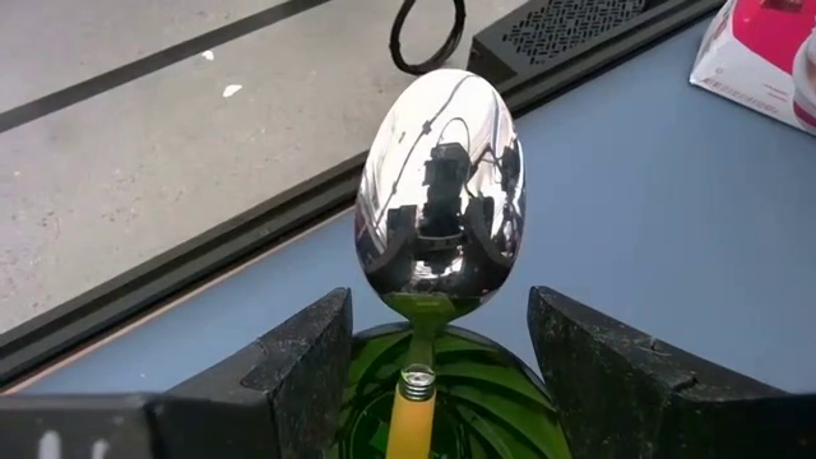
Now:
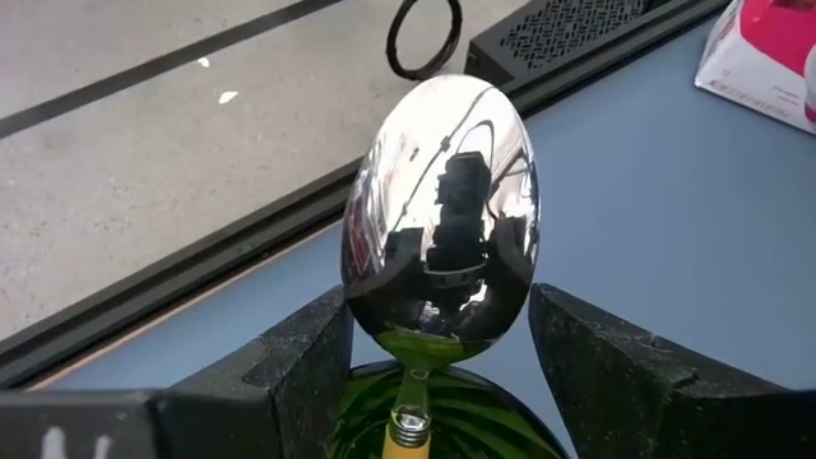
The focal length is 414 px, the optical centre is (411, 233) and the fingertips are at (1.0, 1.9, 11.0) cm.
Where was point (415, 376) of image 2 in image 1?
[420, 335]
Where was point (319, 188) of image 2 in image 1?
[325, 179]
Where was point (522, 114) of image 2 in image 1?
[523, 108]
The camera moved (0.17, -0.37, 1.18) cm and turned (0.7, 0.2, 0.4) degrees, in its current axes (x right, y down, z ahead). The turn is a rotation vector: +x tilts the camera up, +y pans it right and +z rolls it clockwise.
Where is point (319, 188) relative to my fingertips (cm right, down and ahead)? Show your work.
In image 1: (325, 179)
Lens distortion: small
Corrected for the turn = (325, 179) rotated by (-0.7, -0.2, -0.4) degrees = (323, 185)
Shift in x = 323 − 319 = 4 px, too small to triangulate
Depth by eye ≈ 22.4 cm
Right of the camera = (x − centre x) × depth ÷ focal length = (319 − 411) × 22.4 ÷ 414 = -5.0 cm
Down from the camera = (y − centre y) × depth ÷ focal length = (188 − 233) × 22.4 ÷ 414 = -2.4 cm
Offset = (right, down, depth) − fingertips = (-5.0, -2.4, 22.4) − (1.0, 1.9, 11.0) = (-6.0, -4.3, 11.4) cm
Would closing now pinch that exact spot? no
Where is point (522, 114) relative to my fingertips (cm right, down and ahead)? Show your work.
In image 1: (523, 108)
Lens distortion: small
Corrected for the turn = (523, 108) rotated by (-0.7, -0.2, -0.4) degrees = (520, 113)
Shift in x = 520 − 522 = -2 px, too small to triangulate
Depth by eye ≈ 26.8 cm
Right of the camera = (x − centre x) × depth ÷ focal length = (522 − 411) × 26.8 ÷ 414 = 7.2 cm
Down from the camera = (y − centre y) × depth ÷ focal length = (114 − 233) × 26.8 ÷ 414 = -7.7 cm
Offset = (right, down, depth) − fingertips = (7.2, -7.7, 26.8) − (1.0, 1.9, 11.0) = (6.2, -9.6, 15.8) cm
Would closing now pinch that exact spot? no
